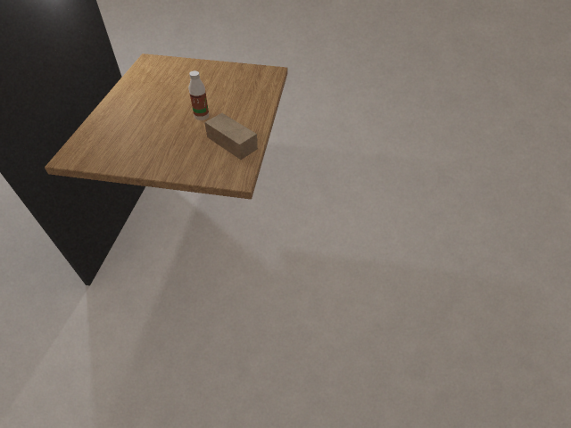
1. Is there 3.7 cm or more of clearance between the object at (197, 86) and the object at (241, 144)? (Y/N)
Y.
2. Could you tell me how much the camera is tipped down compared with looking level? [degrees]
49°.
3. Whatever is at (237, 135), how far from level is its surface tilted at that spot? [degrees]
0°.
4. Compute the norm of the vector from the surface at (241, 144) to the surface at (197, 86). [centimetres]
26.0 cm.
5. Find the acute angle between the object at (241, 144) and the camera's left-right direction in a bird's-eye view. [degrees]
43°.
